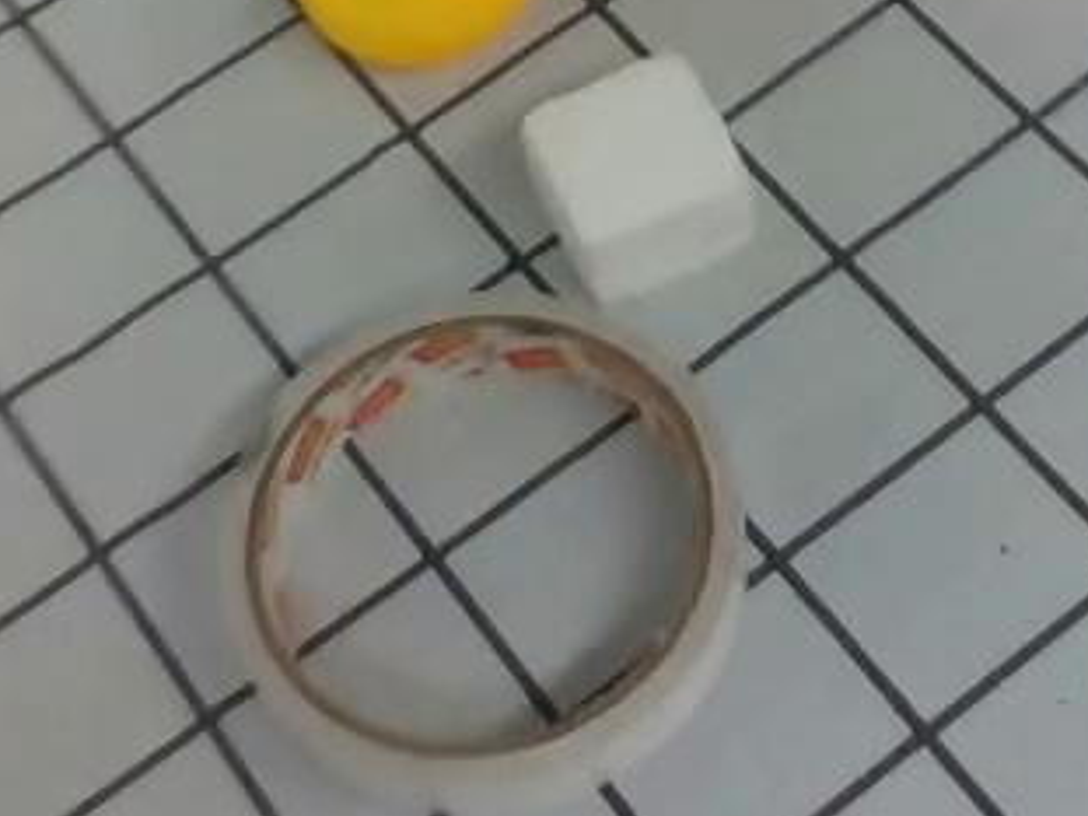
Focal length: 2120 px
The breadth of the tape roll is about 8.9 cm.
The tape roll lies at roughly 39.2 cm from the camera.
